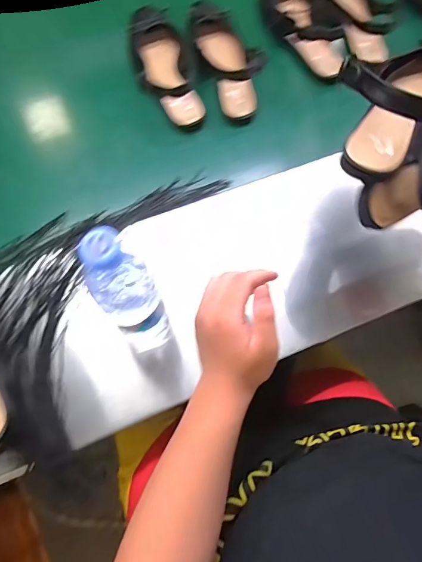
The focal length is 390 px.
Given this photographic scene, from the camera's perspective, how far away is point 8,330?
473 mm

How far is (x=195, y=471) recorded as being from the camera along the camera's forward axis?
38.5cm

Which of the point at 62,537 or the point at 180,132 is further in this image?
the point at 62,537

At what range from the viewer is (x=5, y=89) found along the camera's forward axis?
4.492 ft

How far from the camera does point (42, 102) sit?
4.752 ft

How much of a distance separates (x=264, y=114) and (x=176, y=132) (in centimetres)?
14.5

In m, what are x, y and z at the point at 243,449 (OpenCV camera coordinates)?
(0.043, 0.221, 0.503)

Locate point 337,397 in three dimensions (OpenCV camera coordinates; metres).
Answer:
(0.186, 0.173, 0.566)

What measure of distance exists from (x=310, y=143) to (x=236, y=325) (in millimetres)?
335

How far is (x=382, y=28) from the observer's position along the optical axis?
638mm

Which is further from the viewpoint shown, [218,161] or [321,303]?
[321,303]

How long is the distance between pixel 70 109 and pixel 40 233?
1.181 meters

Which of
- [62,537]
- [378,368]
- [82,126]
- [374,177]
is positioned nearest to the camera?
[374,177]

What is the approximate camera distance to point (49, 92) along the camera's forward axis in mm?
1458

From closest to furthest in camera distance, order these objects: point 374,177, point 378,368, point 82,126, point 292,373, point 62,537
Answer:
point 374,177
point 292,373
point 62,537
point 378,368
point 82,126

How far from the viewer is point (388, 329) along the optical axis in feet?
4.444

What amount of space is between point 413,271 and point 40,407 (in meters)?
0.539

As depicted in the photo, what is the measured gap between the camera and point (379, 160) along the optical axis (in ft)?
1.172

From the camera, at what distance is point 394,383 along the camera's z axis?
1335 mm

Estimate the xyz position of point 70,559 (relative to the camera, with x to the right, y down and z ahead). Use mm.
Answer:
(-387, 768, 1045)

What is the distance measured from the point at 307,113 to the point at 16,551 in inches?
43.02

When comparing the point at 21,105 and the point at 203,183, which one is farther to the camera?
the point at 21,105

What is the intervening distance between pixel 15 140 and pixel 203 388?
1.434m
